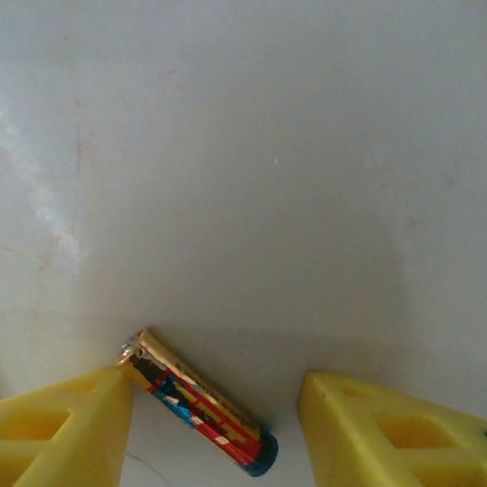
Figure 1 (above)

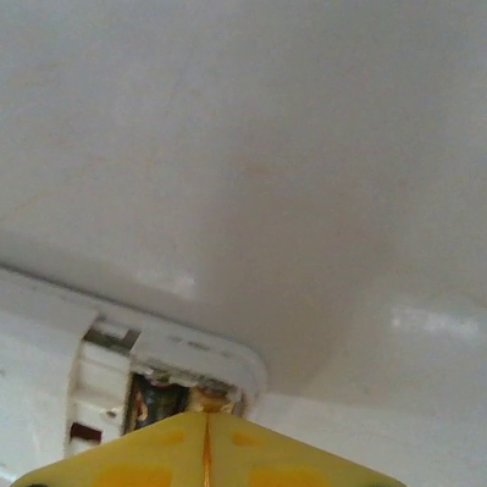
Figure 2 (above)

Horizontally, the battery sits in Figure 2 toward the left.
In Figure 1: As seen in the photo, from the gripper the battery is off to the left.
